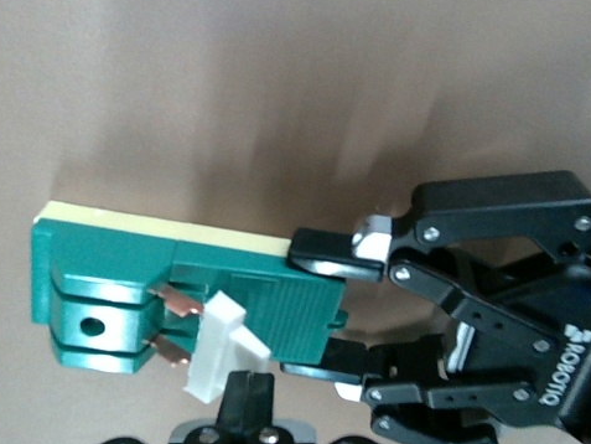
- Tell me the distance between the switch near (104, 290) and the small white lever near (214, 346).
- As the crow flies, the switch near (104, 290) to the small white lever near (214, 346) is 4.1 cm.
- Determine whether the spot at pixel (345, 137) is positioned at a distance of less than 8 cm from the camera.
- Nope
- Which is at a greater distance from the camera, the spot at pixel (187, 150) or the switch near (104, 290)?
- In this photo, of the spot at pixel (187, 150) and the switch near (104, 290), the more distant one is the spot at pixel (187, 150).
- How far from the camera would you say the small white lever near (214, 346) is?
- The camera depth at the small white lever near (214, 346) is 15.6 cm.
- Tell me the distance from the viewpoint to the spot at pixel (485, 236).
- The range from the camera to the spot at pixel (485, 236) is 16.3 cm.
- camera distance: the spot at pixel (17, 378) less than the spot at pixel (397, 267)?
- Nope
